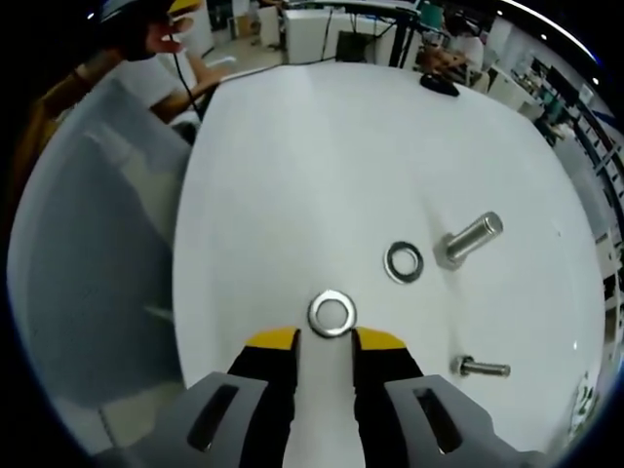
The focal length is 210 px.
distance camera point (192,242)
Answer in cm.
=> ~16.0 centimeters
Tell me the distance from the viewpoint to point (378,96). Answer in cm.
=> ~26.6 centimeters
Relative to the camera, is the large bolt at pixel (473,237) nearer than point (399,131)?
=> yes
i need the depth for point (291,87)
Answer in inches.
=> ~10.6 inches
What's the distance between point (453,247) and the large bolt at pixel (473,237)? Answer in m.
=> ~0.026 meters
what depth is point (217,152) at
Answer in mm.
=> ~204 millimeters
